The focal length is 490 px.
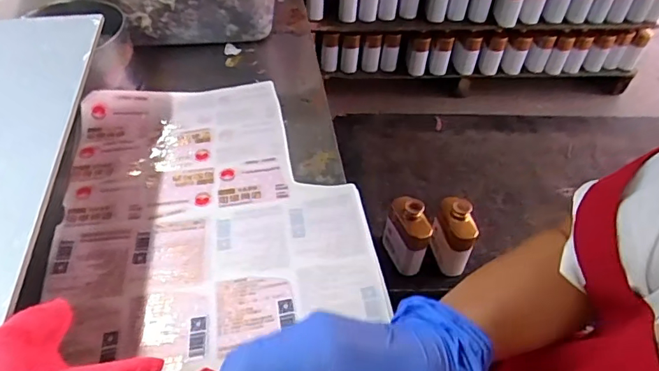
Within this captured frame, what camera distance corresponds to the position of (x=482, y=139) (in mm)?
1353

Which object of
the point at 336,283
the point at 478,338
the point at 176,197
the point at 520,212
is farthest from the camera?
the point at 520,212

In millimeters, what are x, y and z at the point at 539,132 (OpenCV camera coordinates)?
(592, -148, 1384)

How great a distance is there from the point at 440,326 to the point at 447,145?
109.5cm

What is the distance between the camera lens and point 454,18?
1512mm

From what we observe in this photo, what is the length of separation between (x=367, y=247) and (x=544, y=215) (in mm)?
861

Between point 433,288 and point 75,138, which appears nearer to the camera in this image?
point 75,138

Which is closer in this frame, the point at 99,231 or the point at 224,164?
the point at 99,231

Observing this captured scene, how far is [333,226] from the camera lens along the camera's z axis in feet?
1.60

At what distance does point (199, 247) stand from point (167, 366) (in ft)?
0.39

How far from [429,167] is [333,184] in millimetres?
783

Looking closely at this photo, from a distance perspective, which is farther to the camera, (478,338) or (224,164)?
(224,164)

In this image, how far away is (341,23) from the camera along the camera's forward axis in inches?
56.58

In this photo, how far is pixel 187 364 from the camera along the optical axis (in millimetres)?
392

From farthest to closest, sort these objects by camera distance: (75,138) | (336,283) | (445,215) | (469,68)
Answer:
1. (469,68)
2. (445,215)
3. (75,138)
4. (336,283)

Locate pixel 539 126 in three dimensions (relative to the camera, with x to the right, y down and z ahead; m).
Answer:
(0.597, -0.168, 1.394)

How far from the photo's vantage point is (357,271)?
45.5cm

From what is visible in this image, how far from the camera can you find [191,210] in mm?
506

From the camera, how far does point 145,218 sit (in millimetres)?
496

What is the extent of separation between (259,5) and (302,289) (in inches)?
16.08

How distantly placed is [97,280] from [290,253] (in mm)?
178

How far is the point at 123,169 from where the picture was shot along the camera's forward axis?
54.9 cm

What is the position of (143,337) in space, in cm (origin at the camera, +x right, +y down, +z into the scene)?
(-15.8, 13.0, 41.8)
